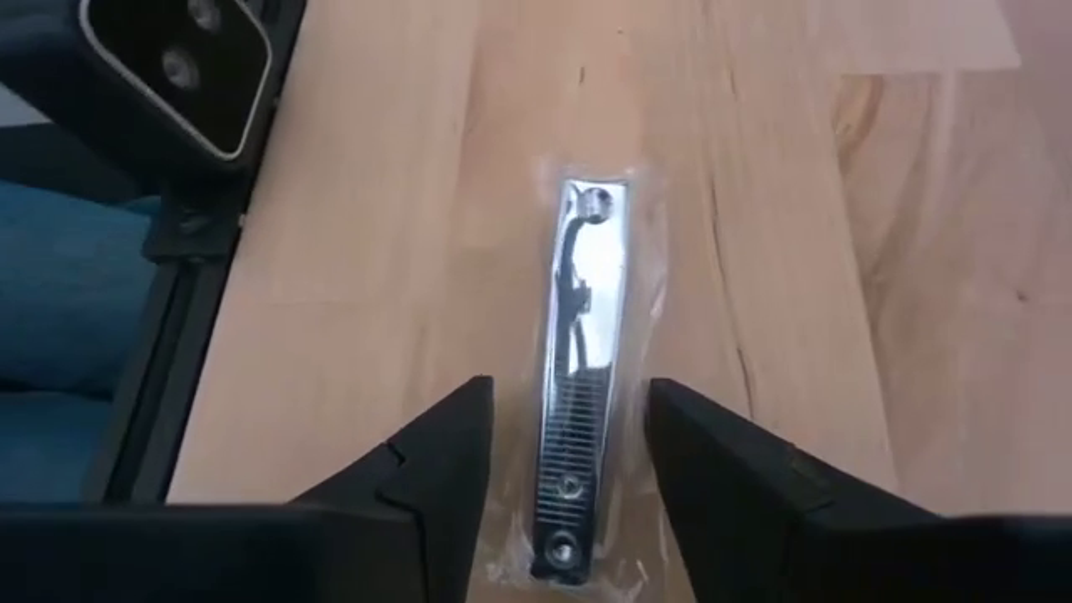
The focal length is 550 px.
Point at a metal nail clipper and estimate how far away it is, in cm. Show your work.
Position in the image: (587, 304)
Opposite edges: (543, 378), (613, 384)
Size in the image = sqrt((613 - 543)^2 + (384 - 378)^2) = 70 px
True size: about 1.4 cm
Depth = focal length * true size / size in the image = 550 * 1.4 / 70 = 11.0 cm
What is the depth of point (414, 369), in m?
0.12
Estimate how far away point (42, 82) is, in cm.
10.0
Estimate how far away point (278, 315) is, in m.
0.13
